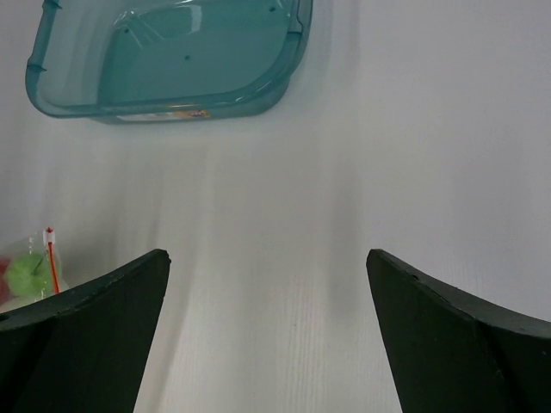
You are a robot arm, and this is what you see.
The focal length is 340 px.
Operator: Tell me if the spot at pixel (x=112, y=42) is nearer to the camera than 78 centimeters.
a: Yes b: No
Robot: a: Yes
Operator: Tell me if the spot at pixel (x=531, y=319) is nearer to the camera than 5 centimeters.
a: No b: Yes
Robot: a: No
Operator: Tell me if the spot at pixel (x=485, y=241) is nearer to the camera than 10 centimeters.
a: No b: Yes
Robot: a: No
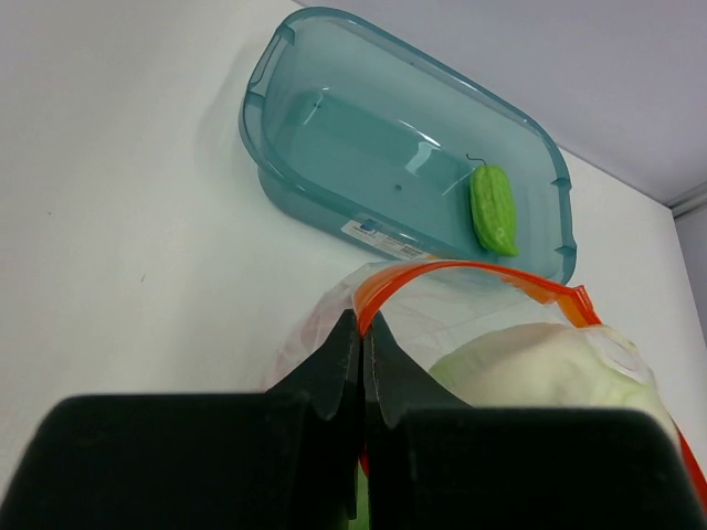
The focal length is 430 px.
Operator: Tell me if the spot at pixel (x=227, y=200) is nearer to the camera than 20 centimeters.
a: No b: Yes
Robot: a: No
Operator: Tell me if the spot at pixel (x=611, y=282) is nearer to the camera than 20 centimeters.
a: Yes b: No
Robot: b: No
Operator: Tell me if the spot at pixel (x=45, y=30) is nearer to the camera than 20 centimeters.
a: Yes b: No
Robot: b: No
